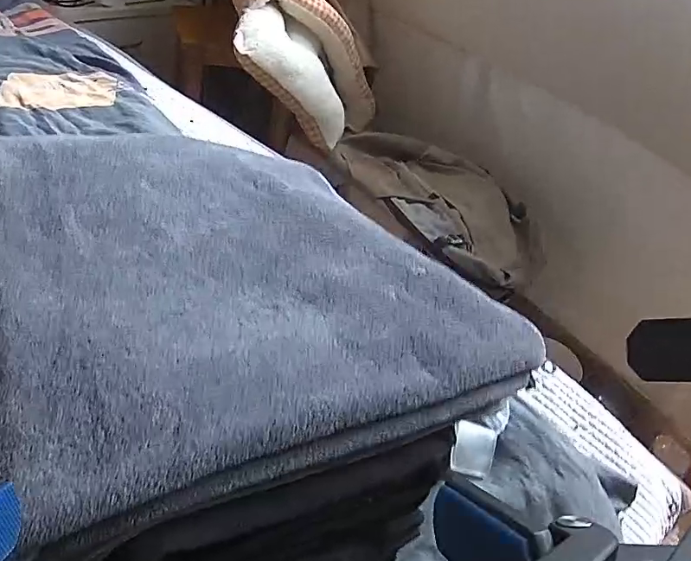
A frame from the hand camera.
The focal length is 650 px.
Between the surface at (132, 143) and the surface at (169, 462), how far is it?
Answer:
around 10.8 inches
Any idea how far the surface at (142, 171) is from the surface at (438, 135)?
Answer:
around 42.6 inches
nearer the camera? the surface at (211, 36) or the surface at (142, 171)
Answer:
the surface at (142, 171)
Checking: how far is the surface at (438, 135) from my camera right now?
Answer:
around 55.8 inches
